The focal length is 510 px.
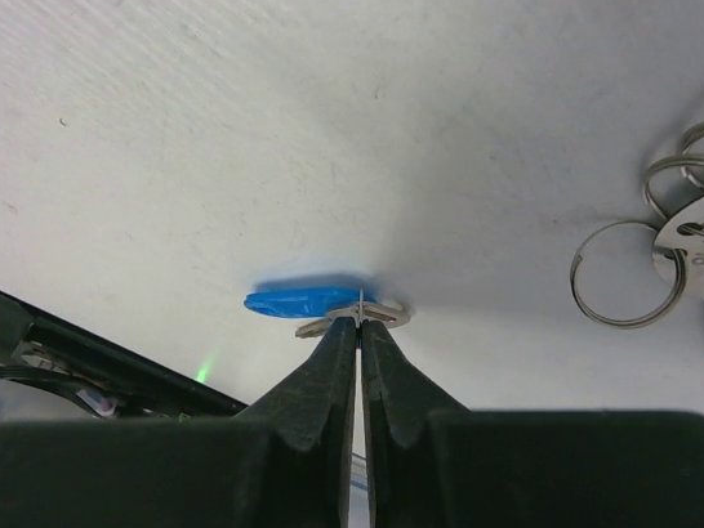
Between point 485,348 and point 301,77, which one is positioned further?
point 485,348

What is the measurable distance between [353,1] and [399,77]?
1.5cm

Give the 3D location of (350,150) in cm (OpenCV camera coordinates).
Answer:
(0.0, -2.4, 10.9)

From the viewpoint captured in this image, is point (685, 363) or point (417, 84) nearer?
point (417, 84)

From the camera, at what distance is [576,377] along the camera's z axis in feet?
0.564

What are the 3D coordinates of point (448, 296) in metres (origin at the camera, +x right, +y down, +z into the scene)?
(0.028, 0.010, 0.149)

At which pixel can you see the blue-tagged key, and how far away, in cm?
(303, 299), 16.3 cm

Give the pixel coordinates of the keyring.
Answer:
(629, 277)

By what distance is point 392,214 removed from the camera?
0.124m

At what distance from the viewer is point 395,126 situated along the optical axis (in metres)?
0.101

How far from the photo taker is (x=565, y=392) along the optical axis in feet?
0.601

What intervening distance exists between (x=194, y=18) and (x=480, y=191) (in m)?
0.066

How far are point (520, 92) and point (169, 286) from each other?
0.149m

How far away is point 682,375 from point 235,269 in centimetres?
14.5

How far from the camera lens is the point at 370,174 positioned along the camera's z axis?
11.4 cm

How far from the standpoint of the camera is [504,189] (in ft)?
0.353

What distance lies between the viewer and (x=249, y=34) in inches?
3.60

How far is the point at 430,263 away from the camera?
137mm
